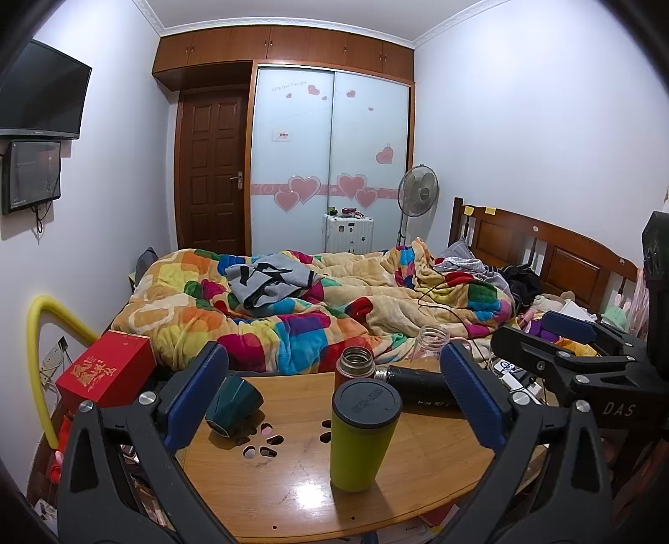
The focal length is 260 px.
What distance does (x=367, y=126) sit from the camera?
2099 mm

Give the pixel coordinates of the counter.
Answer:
(310, 492)

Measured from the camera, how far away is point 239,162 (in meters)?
2.467

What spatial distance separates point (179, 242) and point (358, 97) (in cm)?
247.1

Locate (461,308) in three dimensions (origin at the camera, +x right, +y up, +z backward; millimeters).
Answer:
(486, -143, -897)

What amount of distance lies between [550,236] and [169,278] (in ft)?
5.950

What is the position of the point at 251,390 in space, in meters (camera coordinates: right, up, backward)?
(-0.129, -0.185, -0.352)

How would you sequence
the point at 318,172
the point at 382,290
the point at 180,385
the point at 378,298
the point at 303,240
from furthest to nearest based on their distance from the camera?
the point at 303,240
the point at 318,172
the point at 382,290
the point at 378,298
the point at 180,385

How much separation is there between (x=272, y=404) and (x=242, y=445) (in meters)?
0.104

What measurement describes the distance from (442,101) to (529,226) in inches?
52.32

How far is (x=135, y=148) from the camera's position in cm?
148.0

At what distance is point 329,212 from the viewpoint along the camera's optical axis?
2.039 meters

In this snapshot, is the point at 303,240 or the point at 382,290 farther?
the point at 303,240

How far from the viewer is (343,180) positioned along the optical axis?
2.239 metres

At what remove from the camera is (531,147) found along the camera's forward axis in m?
1.007

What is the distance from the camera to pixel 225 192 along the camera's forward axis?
2543 mm

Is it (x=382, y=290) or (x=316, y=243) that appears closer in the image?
(x=382, y=290)

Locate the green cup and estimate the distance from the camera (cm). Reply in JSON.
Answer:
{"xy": [362, 435], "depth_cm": 18.7}

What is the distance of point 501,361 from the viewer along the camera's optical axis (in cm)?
75.1
